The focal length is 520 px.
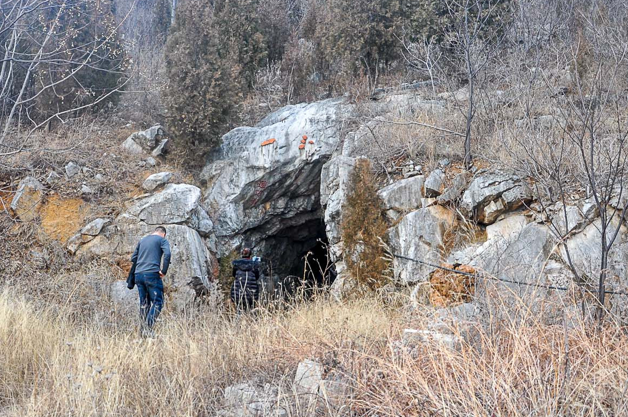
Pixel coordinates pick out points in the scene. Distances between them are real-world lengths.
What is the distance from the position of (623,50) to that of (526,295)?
275 cm

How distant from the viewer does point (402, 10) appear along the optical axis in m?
14.3

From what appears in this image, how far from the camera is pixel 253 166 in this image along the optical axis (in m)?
12.2

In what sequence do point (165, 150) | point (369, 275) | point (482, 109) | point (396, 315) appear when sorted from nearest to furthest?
point (396, 315) → point (369, 275) → point (482, 109) → point (165, 150)

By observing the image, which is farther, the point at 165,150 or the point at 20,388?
the point at 165,150

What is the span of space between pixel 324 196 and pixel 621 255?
5.67m

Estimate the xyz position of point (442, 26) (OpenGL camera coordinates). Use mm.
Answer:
(3287, 4685, -13985)

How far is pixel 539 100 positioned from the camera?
1083cm

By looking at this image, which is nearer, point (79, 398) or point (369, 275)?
point (79, 398)

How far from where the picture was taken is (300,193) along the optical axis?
41.9ft

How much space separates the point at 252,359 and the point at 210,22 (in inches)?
462

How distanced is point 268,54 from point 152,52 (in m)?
4.49

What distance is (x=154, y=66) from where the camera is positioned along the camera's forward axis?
1675 centimetres

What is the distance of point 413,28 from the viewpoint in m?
14.1

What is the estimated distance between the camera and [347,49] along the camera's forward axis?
14.2m

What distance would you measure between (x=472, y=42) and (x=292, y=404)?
9.88 meters

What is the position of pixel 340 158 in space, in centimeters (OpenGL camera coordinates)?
(54, 103, -1096)

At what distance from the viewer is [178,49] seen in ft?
42.3

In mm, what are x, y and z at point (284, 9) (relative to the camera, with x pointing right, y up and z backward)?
(-1043, 6741, -18008)

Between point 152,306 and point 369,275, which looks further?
point 369,275

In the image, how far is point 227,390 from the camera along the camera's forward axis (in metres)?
3.42

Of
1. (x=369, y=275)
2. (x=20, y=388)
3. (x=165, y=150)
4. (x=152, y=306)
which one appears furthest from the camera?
(x=165, y=150)

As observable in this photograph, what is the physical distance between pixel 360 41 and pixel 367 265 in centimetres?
732
